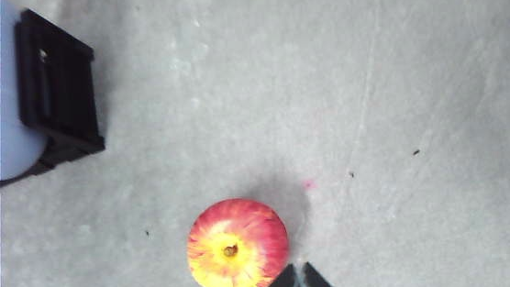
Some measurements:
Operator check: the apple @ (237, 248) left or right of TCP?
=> left
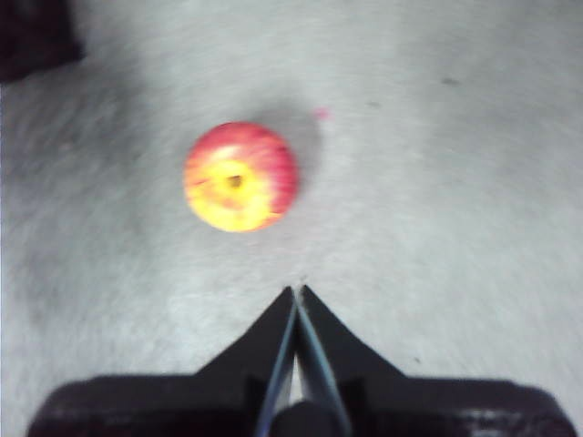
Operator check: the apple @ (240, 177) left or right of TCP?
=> left
